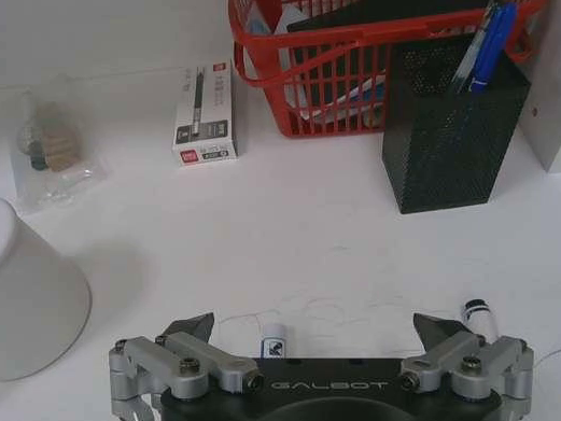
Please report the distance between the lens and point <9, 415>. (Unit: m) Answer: 0.27 meters, roughly.
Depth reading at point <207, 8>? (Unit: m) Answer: Approximately 0.48 meters.
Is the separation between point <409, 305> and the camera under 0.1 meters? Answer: no
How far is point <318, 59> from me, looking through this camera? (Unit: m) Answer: Estimated at 0.32 meters.
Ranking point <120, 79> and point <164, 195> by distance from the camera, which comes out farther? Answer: The farther one is point <120, 79>.
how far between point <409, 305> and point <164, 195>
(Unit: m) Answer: Somewhere around 0.23 meters.
